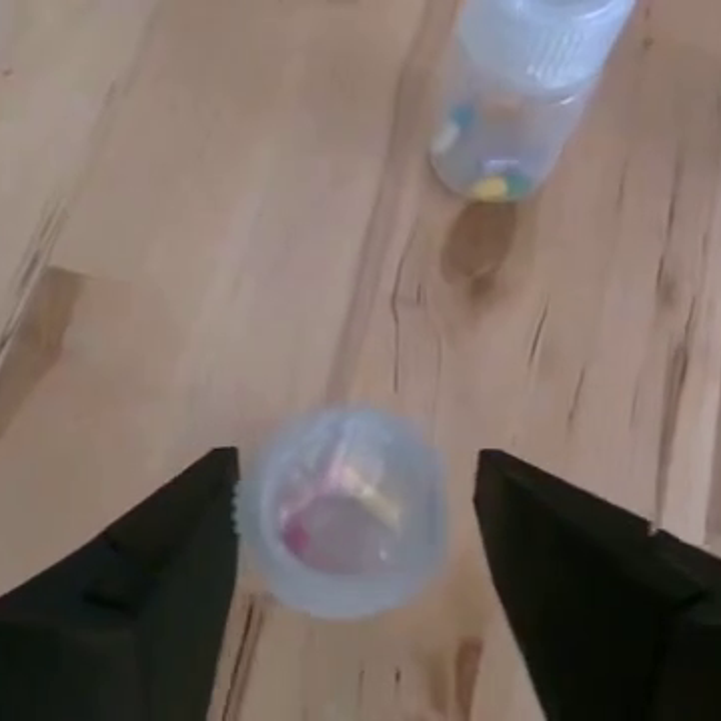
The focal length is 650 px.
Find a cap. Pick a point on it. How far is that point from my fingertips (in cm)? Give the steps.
Where the fingertips would meet: pixel (366, 473), depth ≈ 10.9 cm
Cap: pixel (537, 41), depth ≈ 12.4 cm
Ahead = object depth - fingertip depth = 12.4 - 10.9 = 1.5 cm
Right of the fingertips ≈ 3.5 cm
Down from the fingertips ≈ -8.1 cm
Total distance = sqrt(ahead^2 + right^2 + down^2) = sqrt(1.5^2 + 3.5^2 + (-8.1)^2) = 9.0 cm
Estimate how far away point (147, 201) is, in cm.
18.5
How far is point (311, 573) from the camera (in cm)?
14.0
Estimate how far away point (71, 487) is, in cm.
16.1
